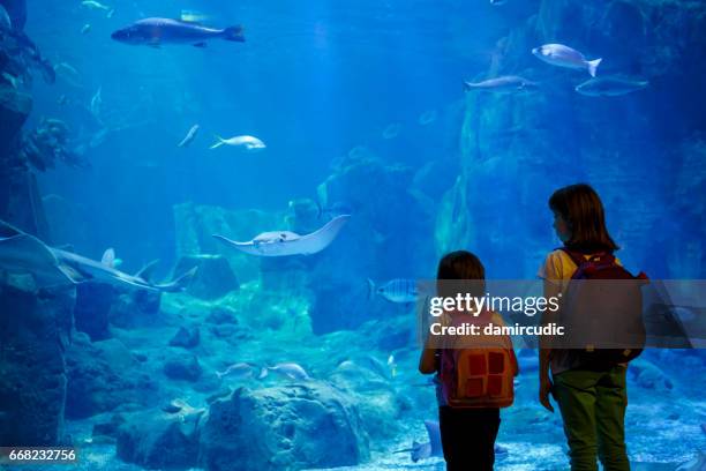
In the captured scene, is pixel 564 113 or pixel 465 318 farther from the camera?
pixel 564 113

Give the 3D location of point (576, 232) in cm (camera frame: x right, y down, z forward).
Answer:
(107, -1, 229)

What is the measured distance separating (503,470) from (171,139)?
30.3m

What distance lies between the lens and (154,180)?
95.1 ft

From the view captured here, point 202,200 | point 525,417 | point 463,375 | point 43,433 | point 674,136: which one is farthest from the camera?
point 202,200

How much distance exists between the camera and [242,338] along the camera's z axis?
12.9 metres

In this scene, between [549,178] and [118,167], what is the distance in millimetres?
25611

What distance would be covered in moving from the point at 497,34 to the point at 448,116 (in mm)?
4181

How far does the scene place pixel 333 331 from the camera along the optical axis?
1391cm

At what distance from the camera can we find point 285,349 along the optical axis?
1245cm

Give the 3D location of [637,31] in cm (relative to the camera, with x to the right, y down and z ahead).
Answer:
(552, -395, 927)

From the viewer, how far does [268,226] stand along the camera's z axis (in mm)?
22594

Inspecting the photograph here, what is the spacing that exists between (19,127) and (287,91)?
103ft

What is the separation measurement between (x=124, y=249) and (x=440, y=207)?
799 inches

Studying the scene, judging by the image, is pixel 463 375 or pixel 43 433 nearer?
pixel 463 375

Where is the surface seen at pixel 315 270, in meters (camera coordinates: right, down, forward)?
(-1.10, 1.03, 14.04)

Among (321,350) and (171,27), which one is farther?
(321,350)

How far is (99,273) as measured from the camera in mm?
6473

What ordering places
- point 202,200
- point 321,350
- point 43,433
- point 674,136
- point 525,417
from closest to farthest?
point 43,433, point 525,417, point 674,136, point 321,350, point 202,200

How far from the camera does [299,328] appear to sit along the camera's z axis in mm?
14359

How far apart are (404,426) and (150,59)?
33.3 m

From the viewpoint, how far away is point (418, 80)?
3023 cm

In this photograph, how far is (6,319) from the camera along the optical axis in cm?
565
